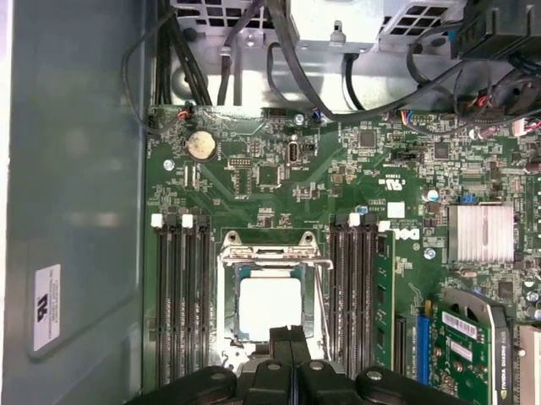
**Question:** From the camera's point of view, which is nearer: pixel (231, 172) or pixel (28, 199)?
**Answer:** pixel (28, 199)

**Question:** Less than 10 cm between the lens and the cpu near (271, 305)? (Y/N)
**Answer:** N

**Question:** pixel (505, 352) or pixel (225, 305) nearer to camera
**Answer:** pixel (505, 352)

